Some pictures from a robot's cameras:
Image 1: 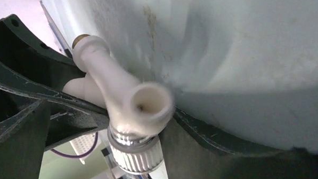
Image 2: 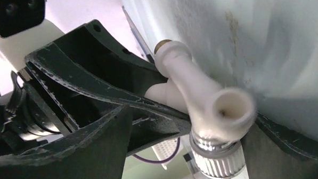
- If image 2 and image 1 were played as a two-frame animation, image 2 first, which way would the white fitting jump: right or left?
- left
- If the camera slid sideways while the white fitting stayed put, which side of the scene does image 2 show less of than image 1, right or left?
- right
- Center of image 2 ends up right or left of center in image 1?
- left
